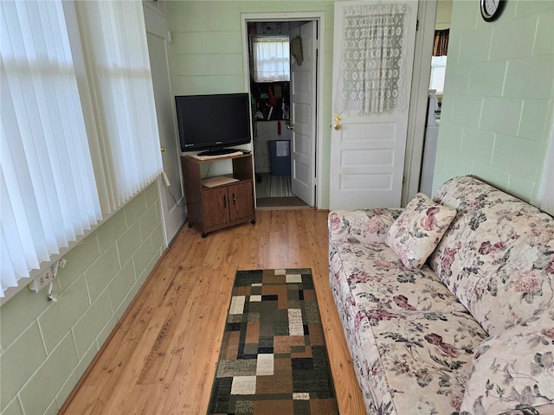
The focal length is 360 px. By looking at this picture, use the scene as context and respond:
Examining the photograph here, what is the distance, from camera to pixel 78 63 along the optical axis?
1839 millimetres

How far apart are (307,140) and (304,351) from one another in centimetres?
273

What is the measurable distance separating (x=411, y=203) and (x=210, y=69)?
2.63m

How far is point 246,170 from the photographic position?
3.93 meters

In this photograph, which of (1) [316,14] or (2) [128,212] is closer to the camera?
(2) [128,212]

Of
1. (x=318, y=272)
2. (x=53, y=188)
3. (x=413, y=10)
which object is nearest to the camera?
(x=53, y=188)

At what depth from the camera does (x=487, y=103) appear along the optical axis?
6.81ft

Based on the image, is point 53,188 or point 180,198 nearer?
point 53,188

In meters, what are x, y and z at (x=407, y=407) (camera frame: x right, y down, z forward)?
(0.42, 0.64, 1.17)

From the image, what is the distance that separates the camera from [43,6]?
157cm

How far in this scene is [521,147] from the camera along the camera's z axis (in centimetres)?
182

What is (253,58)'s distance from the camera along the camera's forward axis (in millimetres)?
5527

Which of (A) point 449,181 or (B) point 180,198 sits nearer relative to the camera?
(A) point 449,181

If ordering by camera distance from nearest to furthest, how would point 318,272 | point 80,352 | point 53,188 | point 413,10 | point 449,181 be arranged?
point 53,188 → point 80,352 → point 449,181 → point 318,272 → point 413,10

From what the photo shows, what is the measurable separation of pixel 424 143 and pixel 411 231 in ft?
7.43

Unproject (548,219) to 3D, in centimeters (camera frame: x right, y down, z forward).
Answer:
(112, 5, 151)

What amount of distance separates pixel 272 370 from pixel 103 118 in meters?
1.70

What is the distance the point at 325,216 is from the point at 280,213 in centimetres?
55

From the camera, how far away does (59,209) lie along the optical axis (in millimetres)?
1637

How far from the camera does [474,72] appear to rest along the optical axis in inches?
86.4

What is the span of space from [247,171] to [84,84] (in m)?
2.16

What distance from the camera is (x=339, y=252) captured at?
2258mm

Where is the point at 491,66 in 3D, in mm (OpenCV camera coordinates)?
(1195, -789, 2027)
